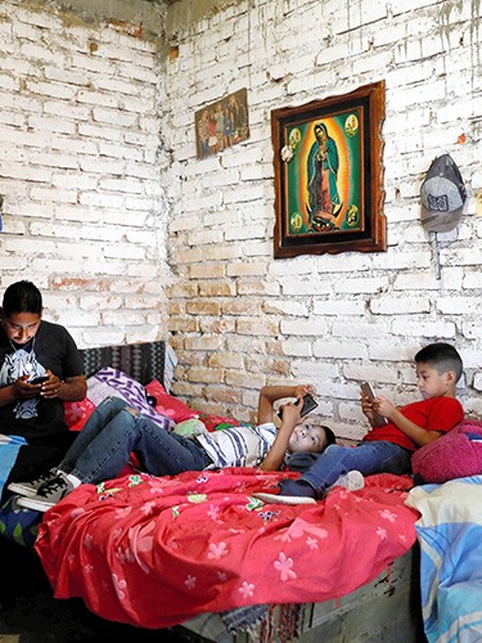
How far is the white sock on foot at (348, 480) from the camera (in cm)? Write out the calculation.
Edges: (332, 486), (363, 476)
Physical size ≈ 12.6 cm
Apparent size = √((363 - 332)² + (486 - 476)²) = 33 px
Focal length ≈ 640 px
Depth = focal length · physical size / apparent size = 640 · 12.6 / 33 = 244.4 cm
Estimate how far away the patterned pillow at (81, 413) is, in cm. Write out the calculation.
Edges: (79, 400), (79, 431)
Physical size ≈ 16.8 cm
Apparent size = 431 - 400 = 31 px
Depth = focal length · physical size / apparent size = 640 · 16.8 / 31 = 346.8 cm
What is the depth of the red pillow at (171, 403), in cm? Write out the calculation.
Edges: (145, 385), (188, 419)
Physical size ≈ 34.2 cm
Apparent size = √((188 - 145)² + (419 - 385)²) = 55 px
Depth = focal length · physical size / apparent size = 640 · 34.2 / 55 = 398.0 cm
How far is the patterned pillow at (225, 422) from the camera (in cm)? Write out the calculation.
Edges: (200, 420), (252, 423)
Physical size ≈ 30.0 cm
Apparent size = √((252 - 200)² + (423 - 420)²) = 52 px
Depth = focal length · physical size / apparent size = 640 · 30.0 / 52 = 369.2 cm
